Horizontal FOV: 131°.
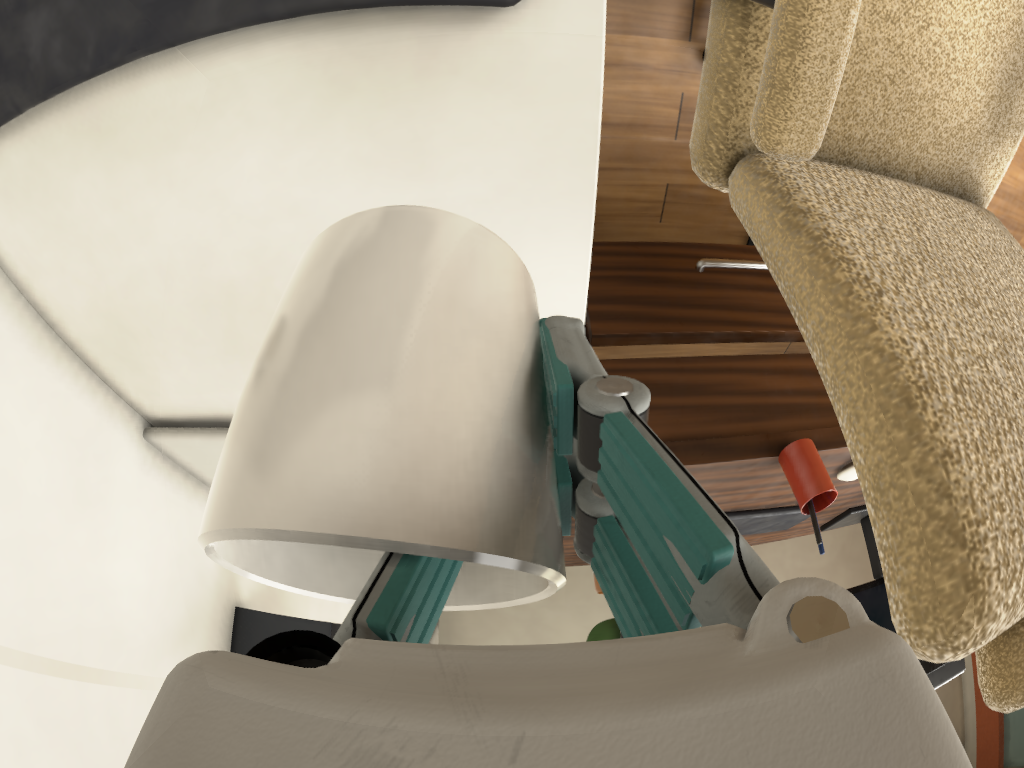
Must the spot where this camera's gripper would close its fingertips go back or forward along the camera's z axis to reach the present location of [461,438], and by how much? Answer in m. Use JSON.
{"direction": "back", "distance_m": 0.050}

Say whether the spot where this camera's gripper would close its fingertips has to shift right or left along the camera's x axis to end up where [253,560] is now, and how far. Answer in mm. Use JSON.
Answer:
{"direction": "left", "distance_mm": 78}

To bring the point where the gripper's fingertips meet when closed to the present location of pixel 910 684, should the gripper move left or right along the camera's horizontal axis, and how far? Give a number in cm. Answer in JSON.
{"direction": "right", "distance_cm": 3.2}

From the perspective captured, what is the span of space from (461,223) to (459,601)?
0.376ft

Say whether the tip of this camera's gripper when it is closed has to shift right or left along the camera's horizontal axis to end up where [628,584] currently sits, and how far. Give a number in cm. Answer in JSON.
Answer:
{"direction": "right", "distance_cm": 1.7}

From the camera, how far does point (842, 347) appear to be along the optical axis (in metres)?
0.26

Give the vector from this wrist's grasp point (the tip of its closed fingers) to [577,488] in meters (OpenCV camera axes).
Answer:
(0.010, 0.017, -0.029)

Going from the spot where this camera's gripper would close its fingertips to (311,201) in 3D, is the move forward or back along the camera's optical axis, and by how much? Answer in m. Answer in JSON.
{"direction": "forward", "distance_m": 0.113}

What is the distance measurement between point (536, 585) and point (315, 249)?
11.1 cm

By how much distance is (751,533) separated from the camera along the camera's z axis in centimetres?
101.1

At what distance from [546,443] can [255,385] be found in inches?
2.65

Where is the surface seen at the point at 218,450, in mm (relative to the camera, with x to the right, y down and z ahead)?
(-371, 84, 479)

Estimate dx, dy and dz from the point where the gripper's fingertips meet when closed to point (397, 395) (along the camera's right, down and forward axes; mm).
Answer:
(-26, -5, -50)

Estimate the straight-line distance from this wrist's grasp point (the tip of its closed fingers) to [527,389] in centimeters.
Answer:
2.8

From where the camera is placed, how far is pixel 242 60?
16.1cm

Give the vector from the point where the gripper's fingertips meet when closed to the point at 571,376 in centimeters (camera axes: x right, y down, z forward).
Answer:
(0.9, -0.9, -2.9)

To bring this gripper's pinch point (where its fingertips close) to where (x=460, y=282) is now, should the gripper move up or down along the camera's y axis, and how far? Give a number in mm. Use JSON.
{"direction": "up", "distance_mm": 31}

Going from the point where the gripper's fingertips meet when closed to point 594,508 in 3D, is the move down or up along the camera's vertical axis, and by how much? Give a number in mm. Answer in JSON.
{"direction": "down", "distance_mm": 20}

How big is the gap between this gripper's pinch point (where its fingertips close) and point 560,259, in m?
0.19

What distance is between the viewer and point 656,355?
1.65m
